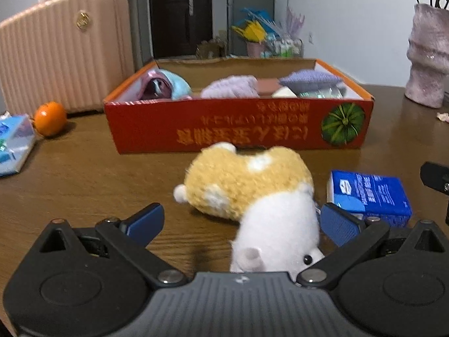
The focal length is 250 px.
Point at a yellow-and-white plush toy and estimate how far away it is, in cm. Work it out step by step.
Location: (223, 182)
Endpoints: (184, 178), (313, 188)
Size in the image = sqrt((313 - 184)^2 + (188 - 178)^2) = 129 px
True size ≈ 10.1 cm
Depth = focal length * true size / size in the image = 250 * 10.1 / 129 = 19.6 cm
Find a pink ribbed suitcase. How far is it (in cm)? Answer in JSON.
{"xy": [66, 50], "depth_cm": 32.3}
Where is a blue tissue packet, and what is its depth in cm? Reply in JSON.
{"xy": [365, 195], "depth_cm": 18.8}
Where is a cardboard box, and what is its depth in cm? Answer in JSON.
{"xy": [143, 127], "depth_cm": 27.0}
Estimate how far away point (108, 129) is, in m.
0.351
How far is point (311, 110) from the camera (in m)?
0.268
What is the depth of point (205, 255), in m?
0.173
